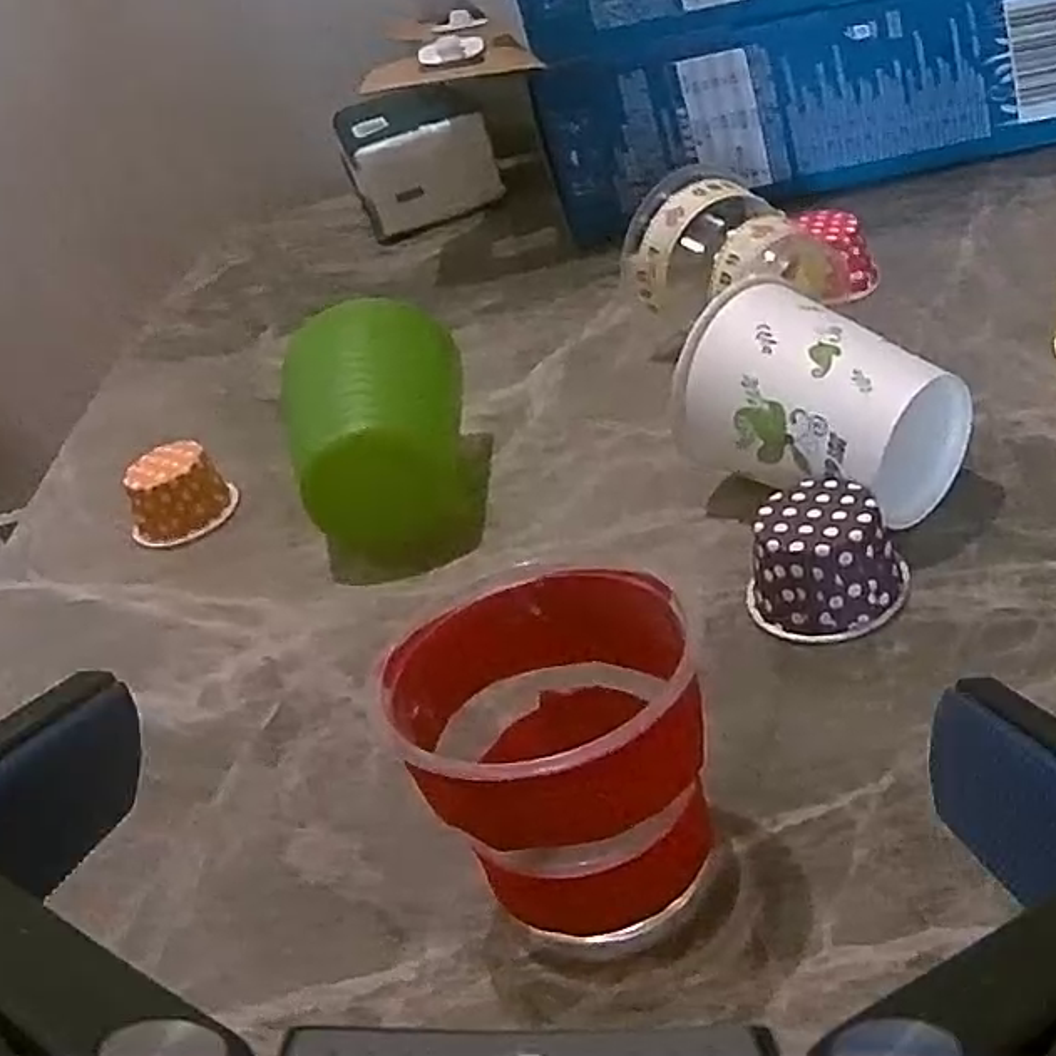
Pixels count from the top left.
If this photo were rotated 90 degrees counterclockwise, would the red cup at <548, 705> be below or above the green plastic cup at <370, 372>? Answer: Above.
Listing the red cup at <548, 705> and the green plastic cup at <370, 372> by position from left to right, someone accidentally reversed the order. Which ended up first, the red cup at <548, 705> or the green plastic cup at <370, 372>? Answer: The red cup.
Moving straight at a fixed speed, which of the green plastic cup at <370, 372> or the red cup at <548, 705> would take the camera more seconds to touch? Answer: The green plastic cup.
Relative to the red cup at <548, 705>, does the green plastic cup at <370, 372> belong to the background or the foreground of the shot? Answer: The background.
